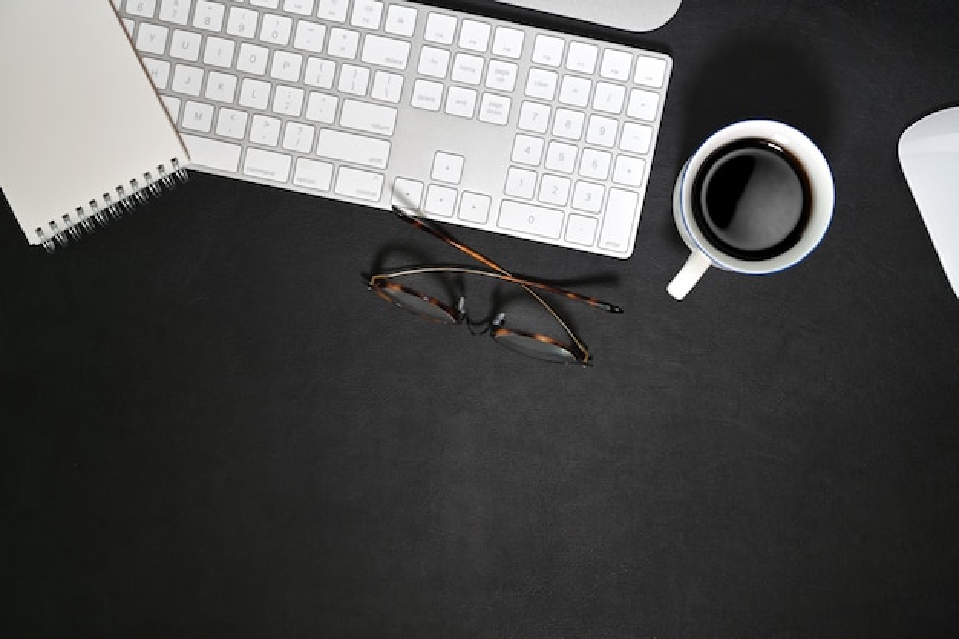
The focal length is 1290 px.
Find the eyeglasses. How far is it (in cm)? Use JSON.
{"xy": [498, 322], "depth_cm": 73.6}
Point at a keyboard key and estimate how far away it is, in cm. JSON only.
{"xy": [353, 149], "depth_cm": 71.7}
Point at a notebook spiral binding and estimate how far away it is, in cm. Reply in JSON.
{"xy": [111, 206], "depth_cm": 73.6}
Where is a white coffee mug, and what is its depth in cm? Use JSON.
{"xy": [749, 224], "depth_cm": 69.2}
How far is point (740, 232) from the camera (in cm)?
69.2
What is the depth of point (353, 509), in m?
0.75
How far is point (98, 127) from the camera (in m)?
0.72
